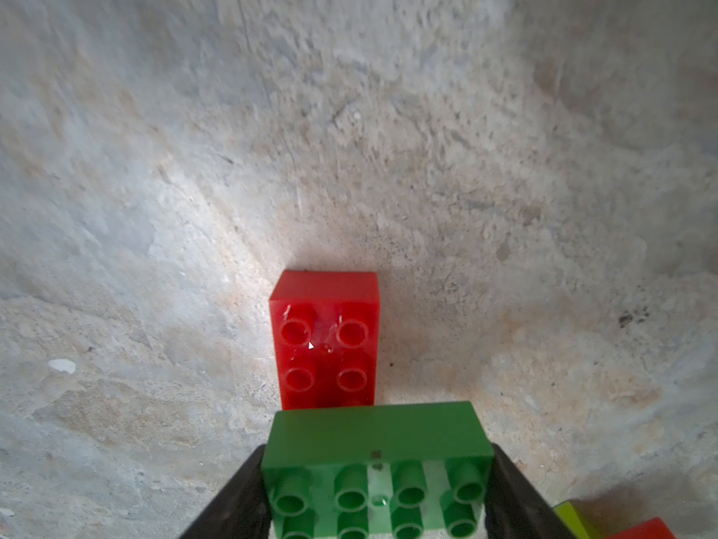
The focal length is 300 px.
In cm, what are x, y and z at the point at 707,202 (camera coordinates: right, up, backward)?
(11.9, 2.1, -9.9)

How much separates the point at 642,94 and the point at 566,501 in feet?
0.609

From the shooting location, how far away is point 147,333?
11.7 cm

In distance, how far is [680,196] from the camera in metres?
0.098

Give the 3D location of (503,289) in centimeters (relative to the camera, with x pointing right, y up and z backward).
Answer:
(5.4, -0.7, -11.1)

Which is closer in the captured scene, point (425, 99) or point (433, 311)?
point (425, 99)

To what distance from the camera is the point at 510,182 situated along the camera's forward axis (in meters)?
0.097

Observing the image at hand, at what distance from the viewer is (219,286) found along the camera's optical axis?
11.0cm

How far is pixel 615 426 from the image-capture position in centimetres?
13.8

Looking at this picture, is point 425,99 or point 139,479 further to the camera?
point 139,479

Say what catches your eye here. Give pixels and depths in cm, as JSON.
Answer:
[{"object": "dark green brick", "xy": [375, 435], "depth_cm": 8.4}, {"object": "red brick", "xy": [326, 335], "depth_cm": 8.9}]

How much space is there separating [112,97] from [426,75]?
3.44 inches

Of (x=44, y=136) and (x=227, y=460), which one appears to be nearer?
(x=44, y=136)

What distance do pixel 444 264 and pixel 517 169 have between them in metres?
0.036

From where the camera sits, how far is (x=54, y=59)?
0.282 ft

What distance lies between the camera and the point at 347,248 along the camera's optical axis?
0.105 m

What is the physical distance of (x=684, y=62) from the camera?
0.277 ft

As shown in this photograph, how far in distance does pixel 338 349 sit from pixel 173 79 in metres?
0.084
